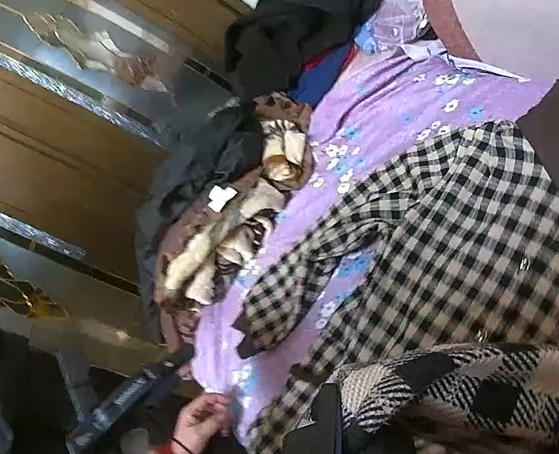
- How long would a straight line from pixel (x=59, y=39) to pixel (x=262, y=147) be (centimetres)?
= 85.6
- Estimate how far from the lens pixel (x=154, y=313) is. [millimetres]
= 783
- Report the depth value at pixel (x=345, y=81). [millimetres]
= 719
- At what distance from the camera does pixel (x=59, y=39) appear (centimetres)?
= 101.3
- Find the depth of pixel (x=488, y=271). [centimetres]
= 36.0
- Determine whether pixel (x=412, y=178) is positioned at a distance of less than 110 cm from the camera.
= yes
